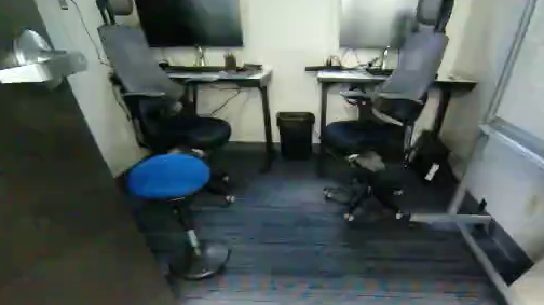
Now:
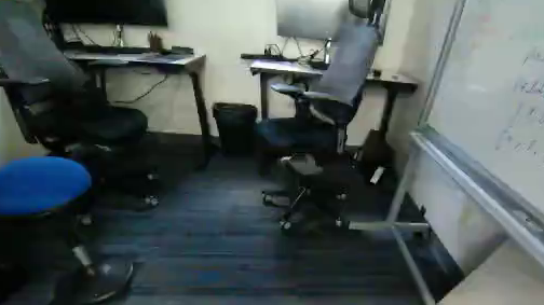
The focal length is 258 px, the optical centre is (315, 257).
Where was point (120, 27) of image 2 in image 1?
[201, 49]
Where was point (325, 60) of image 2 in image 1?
[382, 67]
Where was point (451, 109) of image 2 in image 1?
[523, 101]
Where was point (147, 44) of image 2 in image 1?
[223, 63]
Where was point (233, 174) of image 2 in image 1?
[295, 175]
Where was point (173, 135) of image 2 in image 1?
[239, 143]
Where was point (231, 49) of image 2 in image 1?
[294, 63]
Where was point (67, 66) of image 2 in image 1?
[170, 82]
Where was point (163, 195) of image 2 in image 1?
[238, 193]
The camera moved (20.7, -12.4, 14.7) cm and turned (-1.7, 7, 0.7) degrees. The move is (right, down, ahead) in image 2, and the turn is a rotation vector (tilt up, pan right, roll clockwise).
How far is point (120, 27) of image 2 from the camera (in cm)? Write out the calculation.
Match in image 1: (201, 49)
Lens distortion: too large to triangulate
Depth ≈ 189.9 cm
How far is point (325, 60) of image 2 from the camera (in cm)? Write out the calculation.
Match in image 1: (382, 67)
Lens distortion: small
Without the rotation = (382, 67) rotated by (1.7, -7, -0.7) degrees = (348, 59)
Disparity in x = 348 - 325 = 23 px
Pixels from centre = 348 - 315 = 33 px
Depth = (focal length * move right - pixels from centre * move ahead) / disparity = (258 * 20.7 - 33 * 14.7) / 23 = (5340.6 - 485.1) / 23 = 4855.5 / 23 = 211.1 cm
